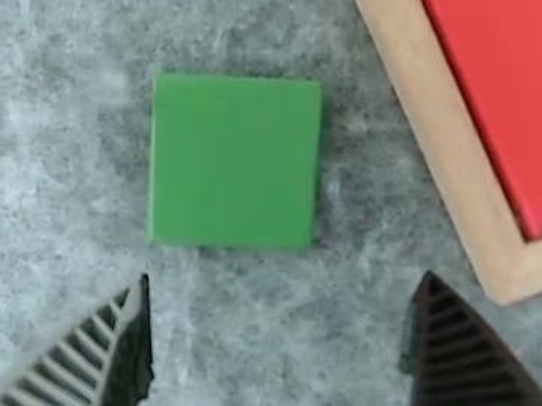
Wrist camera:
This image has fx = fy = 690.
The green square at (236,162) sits 13.2 centimeters from the camera.
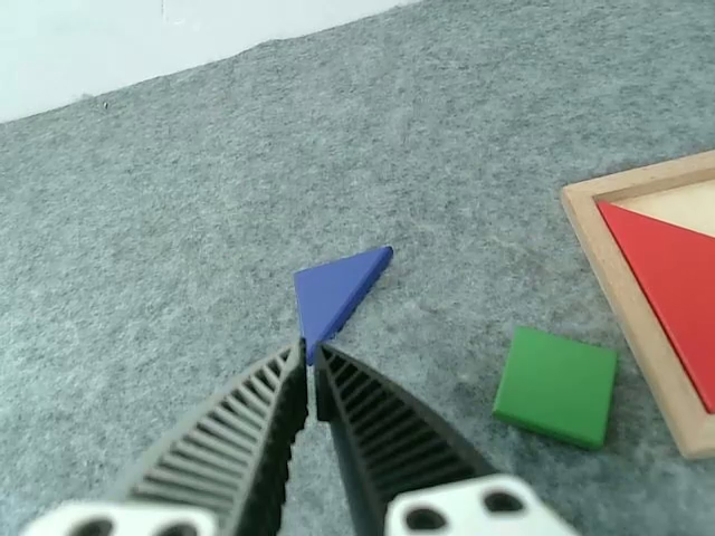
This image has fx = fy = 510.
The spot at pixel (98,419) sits 21.3 centimeters from the camera.
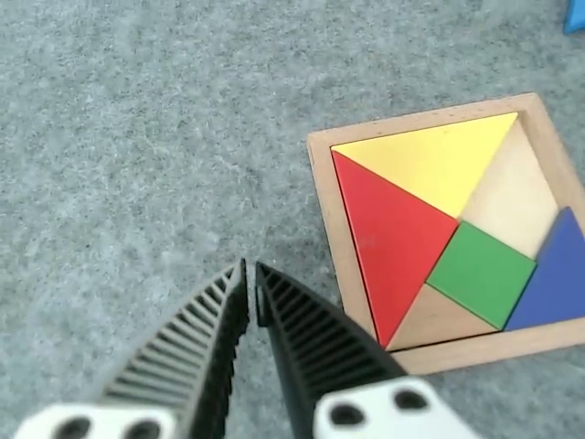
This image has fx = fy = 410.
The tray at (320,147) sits 19.1 centimeters from the camera.
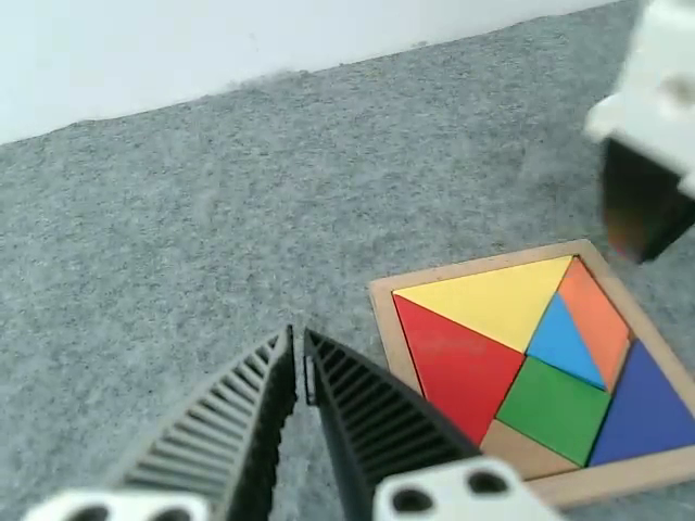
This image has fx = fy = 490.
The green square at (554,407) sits 19.5 centimeters from the camera.
